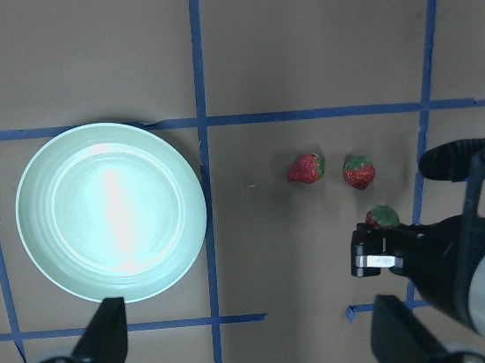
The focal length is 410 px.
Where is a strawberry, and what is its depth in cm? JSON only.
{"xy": [308, 170], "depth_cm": 42.3}
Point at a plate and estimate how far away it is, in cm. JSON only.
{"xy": [111, 205], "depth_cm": 44.5}
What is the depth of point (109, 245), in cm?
45.6
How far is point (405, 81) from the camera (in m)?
0.430
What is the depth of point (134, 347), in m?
0.502
